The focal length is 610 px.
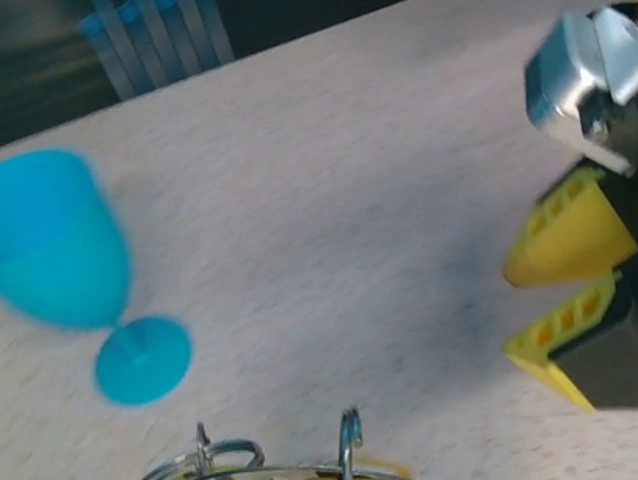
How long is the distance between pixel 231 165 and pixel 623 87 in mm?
430

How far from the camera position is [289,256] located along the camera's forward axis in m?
0.483

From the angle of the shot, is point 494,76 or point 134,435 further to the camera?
point 494,76

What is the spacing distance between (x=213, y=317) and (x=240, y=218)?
3.85 inches

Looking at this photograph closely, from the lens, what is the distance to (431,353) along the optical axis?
15.92 inches

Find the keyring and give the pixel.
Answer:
(347, 449)

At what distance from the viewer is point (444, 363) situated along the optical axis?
398 mm

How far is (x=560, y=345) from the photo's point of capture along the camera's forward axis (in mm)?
214

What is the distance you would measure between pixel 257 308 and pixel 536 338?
260 millimetres

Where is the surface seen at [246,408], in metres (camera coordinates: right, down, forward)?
(-0.048, 0.113, 0.404)

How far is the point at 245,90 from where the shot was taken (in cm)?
63.4

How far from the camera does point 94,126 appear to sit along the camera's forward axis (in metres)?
0.643

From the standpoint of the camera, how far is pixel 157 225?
533 mm

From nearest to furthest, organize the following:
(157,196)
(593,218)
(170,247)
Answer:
(593,218) → (170,247) → (157,196)

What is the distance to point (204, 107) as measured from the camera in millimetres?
628

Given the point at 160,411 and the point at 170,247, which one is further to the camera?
the point at 170,247

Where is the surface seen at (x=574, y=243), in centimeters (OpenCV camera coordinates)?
(11.0, 0.2, 26.0)

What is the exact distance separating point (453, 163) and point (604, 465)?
26.6 cm
